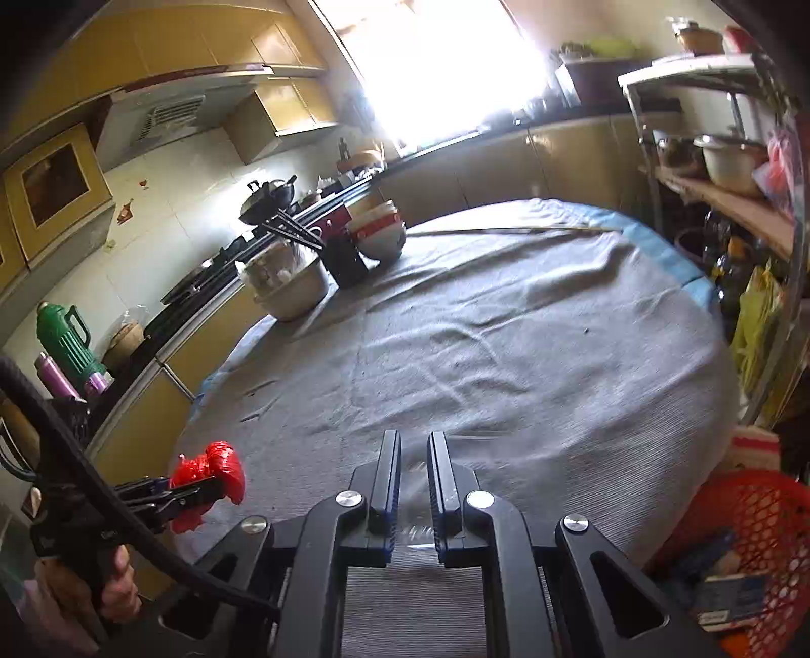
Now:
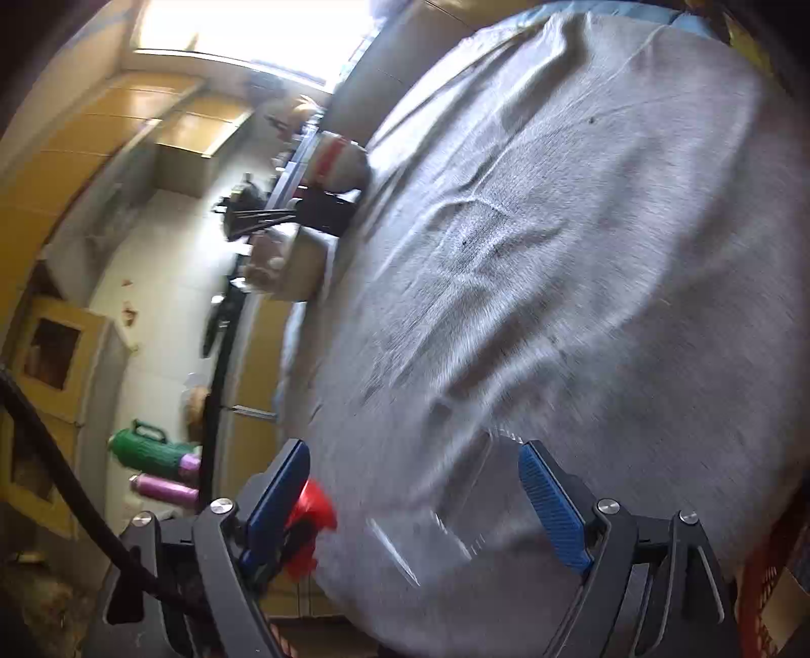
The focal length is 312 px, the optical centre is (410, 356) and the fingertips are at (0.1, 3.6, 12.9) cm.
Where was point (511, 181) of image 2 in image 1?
[511, 341]
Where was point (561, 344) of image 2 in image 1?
[497, 458]
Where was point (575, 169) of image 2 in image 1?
[557, 358]
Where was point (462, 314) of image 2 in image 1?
[433, 410]
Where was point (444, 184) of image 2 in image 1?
[460, 312]
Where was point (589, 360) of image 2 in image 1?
[510, 471]
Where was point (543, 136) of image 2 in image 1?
[549, 324]
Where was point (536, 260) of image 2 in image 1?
[503, 401]
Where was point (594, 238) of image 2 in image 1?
[546, 406]
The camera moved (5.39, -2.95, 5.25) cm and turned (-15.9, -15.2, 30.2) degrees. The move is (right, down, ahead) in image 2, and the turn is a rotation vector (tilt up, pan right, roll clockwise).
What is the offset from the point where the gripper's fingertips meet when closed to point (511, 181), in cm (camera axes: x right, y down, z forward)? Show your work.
Match in image 1: (511, 341)
Lens distortion: too large to triangulate
Estimated depth ≈ 17.6 cm
Right of the camera ≈ 6.8 cm
Down from the camera ≈ -11.7 cm
From the fingertips = (right, down, depth) − fingertips = (6.8, -11.7, 17.6) − (0.1, 3.6, 12.9) = (6.7, -15.3, 4.7) cm
Between the fingers? no
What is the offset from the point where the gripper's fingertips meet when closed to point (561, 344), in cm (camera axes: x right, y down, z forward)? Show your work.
Match in image 1: (497, 458)
Lens distortion: too large to triangulate
Estimated depth ≈ 12.5 cm
Right of the camera ≈ 6.6 cm
Down from the camera ≈ -0.5 cm
From the fingertips = (right, down, depth) − fingertips = (6.6, -0.5, 12.5) − (0.1, 3.6, 12.9) = (6.5, -4.1, -0.4) cm
Between the fingers? no
